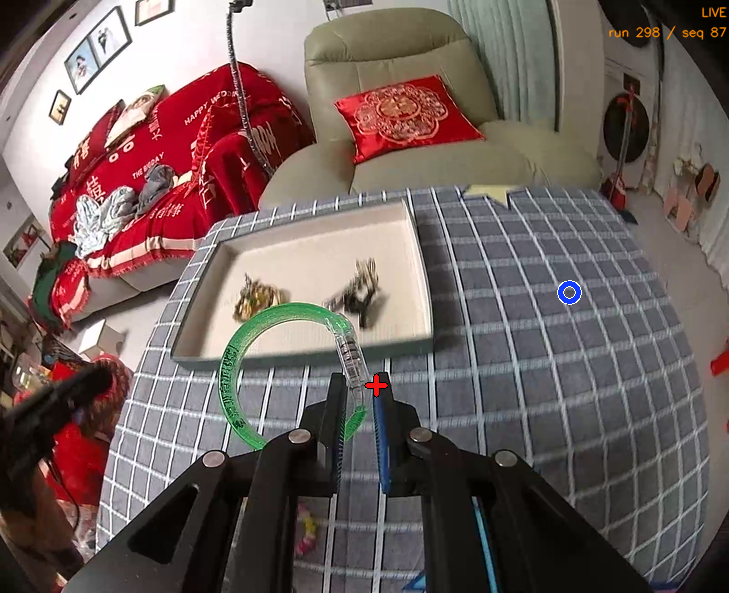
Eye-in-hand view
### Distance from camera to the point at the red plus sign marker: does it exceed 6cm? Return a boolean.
true

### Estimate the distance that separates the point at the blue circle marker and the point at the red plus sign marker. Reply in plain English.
Just about 27cm.

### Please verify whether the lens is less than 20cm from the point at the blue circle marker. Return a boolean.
false

